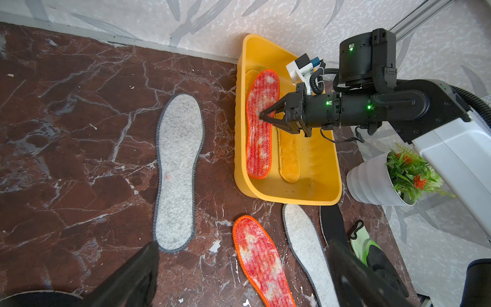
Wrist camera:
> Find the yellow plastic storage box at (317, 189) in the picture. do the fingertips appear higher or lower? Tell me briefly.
The fingertips are lower in the picture.
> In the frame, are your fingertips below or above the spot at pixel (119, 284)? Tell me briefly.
In the frame, the fingertips are above the spot at pixel (119, 284).
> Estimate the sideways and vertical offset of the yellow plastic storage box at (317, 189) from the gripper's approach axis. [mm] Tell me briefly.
Shift 176mm to the right and 172mm down.
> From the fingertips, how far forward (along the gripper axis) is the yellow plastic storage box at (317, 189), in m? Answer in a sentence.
The remaining forward travel before the fingers are even with the yellow plastic storage box at (317, 189) is 0.269m.
